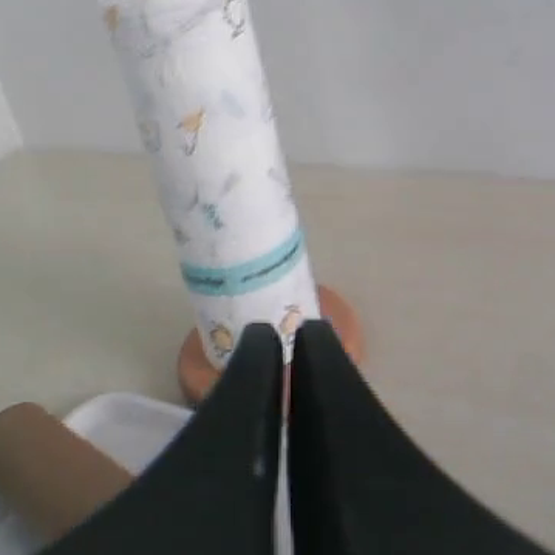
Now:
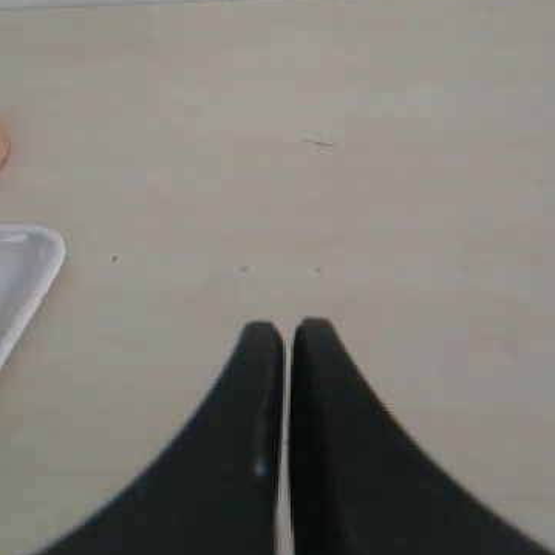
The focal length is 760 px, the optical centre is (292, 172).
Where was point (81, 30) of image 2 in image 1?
[432, 208]
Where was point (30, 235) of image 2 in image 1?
hidden
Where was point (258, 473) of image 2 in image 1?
on the gripper
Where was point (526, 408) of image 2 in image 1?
out of view
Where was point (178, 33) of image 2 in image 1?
[539, 226]
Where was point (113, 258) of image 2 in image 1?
hidden
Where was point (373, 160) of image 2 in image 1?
out of view
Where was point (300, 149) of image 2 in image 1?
out of view
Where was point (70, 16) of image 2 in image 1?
[420, 189]
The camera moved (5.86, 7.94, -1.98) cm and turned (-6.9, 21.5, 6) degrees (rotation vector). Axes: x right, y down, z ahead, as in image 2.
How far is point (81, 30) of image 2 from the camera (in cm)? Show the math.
In image 1: (432, 208)
Lens distortion: small
With the camera's turn undone = (432, 208) rotated by (6.9, -21.5, -6) degrees = (142, 116)
Disparity in y = 116 - 30 = 86 px
Pixels from centre = 116 - 172 = -56 px
Depth = (focal length * move down - pixels from centre * move ahead) / disparity = (760 * 7.94 - (-56) * (-1.98)) / 86 = (6034.4 - 110.88) / 86 = 5923.52 / 86 = 68.9 cm
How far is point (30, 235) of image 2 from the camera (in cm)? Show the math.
In image 1: hidden, so can't triangulate
Depth ~ 43.8 cm
